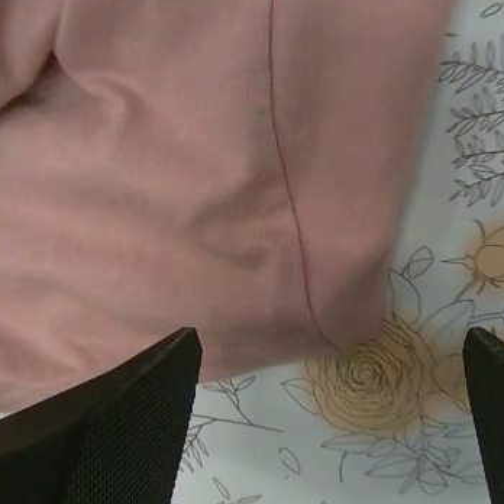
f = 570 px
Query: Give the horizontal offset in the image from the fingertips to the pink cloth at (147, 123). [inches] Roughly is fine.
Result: Left 2 inches
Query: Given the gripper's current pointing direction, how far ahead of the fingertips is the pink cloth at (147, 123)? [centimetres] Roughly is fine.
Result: 5 centimetres
